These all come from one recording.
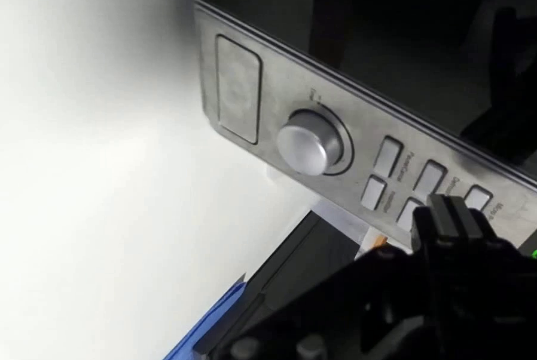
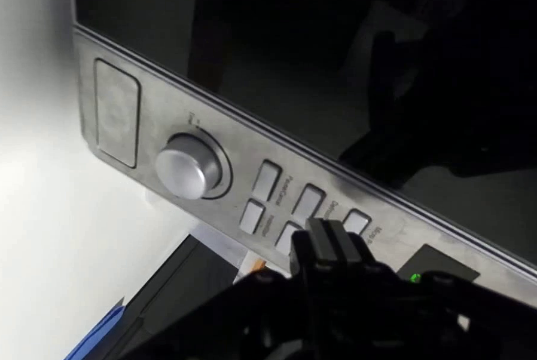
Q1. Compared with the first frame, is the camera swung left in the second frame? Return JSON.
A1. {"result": "no"}

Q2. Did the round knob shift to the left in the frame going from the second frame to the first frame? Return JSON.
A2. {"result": "no"}

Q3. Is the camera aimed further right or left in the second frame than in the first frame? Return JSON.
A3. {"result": "right"}

